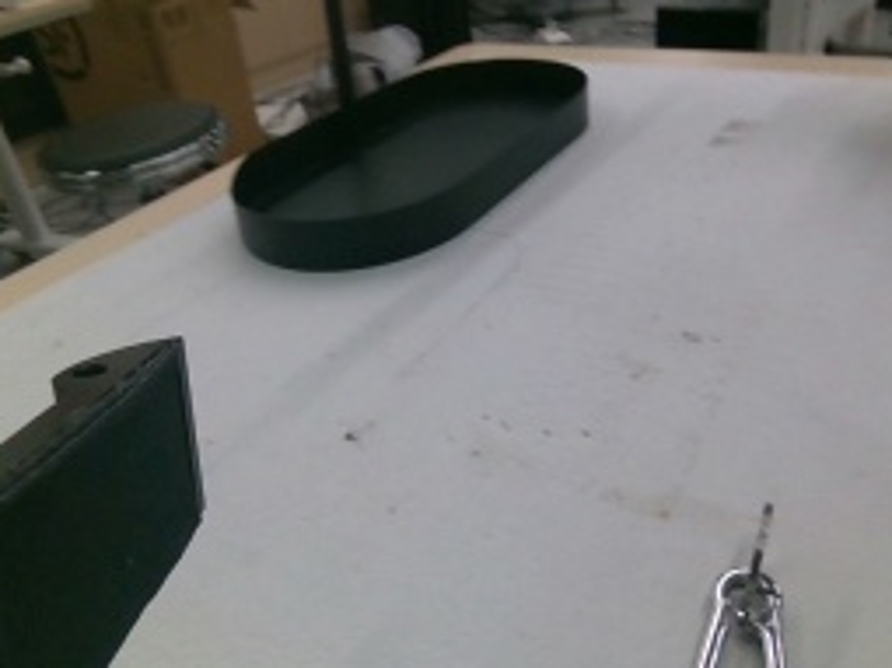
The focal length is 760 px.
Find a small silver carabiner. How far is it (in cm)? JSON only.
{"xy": [746, 599], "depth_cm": 21.4}
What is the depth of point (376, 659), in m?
0.212
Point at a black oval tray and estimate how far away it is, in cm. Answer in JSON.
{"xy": [365, 187], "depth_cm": 49.2}
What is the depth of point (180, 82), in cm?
209.0
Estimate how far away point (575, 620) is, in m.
0.216
